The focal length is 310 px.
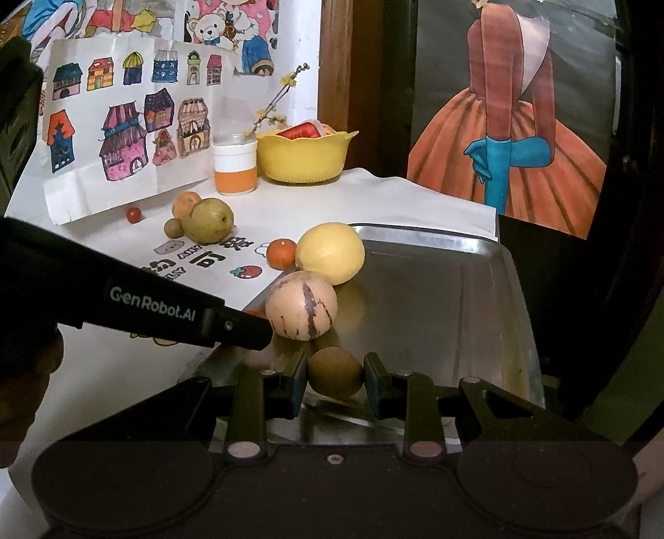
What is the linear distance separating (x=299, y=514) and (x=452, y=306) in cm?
22.7

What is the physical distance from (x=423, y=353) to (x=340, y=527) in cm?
17.1

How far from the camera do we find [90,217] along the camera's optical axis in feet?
1.078

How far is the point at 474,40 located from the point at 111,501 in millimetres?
966

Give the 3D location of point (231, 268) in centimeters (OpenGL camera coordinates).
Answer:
(-10.3, 1.8, -29.9)

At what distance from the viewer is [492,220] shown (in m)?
0.473

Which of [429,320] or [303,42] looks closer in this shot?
[429,320]

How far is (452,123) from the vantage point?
722mm

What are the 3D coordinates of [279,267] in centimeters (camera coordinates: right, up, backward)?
(-5.3, 1.8, -29.4)

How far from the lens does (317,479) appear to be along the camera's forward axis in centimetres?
4.8

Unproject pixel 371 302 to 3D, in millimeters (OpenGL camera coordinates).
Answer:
(30, -13, -250)

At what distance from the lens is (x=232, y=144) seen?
0.468m

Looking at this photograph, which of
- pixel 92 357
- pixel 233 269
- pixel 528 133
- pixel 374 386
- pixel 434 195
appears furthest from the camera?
pixel 528 133

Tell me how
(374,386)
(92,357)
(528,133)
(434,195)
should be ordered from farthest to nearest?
(528,133), (434,195), (92,357), (374,386)

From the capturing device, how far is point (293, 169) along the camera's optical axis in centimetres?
53.6

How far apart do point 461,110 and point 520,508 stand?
88.9 cm

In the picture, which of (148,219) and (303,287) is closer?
(303,287)

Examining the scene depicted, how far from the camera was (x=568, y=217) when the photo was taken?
0.698 metres

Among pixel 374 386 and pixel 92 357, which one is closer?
pixel 374 386

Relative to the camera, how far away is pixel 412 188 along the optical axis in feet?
1.937

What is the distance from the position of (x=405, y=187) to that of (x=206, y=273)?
449mm

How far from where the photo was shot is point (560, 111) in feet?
1.860

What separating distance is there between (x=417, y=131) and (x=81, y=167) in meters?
0.797
